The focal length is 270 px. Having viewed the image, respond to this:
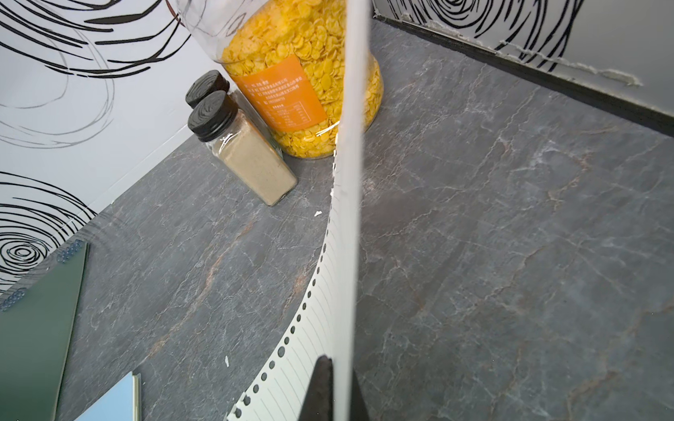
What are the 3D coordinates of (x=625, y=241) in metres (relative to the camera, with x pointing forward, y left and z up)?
(0.154, -0.162, -0.017)

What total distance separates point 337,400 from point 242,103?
25.5 centimetres

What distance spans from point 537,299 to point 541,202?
0.062 metres

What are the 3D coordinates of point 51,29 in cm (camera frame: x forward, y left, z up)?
(36.2, 38.8, 22.9)

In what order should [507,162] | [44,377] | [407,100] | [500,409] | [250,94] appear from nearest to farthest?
[500,409], [507,162], [250,94], [407,100], [44,377]

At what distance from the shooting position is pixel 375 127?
0.938 feet

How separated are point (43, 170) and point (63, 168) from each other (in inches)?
1.07

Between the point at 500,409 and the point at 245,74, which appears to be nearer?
the point at 500,409

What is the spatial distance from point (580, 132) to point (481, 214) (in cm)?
8.8

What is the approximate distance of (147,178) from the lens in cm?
46.2

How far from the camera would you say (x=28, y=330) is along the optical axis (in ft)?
1.233

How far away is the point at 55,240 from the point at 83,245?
15.5 cm

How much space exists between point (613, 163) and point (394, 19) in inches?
16.39

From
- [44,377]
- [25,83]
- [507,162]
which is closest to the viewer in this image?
[507,162]

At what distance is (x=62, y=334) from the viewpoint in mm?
338

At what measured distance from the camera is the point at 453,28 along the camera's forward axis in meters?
0.367

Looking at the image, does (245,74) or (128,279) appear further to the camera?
(128,279)

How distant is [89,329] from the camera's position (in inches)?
12.70

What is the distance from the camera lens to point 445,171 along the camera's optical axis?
22.5 centimetres

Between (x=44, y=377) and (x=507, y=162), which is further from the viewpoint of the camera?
(x=44, y=377)

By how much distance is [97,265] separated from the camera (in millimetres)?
388

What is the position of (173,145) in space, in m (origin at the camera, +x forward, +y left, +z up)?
(0.504, 0.308, 0.114)

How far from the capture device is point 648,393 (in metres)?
0.124
